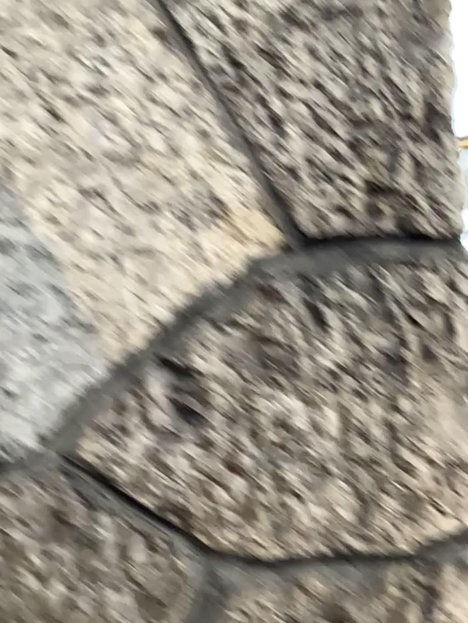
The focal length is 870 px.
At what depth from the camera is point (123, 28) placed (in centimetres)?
89

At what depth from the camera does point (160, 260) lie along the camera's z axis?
2.93ft

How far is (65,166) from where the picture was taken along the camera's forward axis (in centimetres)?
88

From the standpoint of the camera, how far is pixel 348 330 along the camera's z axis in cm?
91

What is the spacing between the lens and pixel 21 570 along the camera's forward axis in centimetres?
88

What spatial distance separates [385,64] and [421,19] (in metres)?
0.07

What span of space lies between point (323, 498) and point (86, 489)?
0.24 m

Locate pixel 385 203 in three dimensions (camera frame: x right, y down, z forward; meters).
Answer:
(0.16, -0.11, 0.91)

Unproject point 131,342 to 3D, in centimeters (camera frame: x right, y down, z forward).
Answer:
(-10, 3, 89)

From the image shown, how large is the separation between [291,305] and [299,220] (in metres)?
0.09

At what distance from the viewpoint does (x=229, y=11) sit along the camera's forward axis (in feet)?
2.94

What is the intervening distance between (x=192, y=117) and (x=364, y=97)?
18cm

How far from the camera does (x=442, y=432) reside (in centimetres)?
92

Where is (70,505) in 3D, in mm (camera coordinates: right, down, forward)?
(-163, 193, 887)

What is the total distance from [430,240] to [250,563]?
14.8 inches

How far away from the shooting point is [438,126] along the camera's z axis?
3.00 ft

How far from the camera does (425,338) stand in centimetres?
92
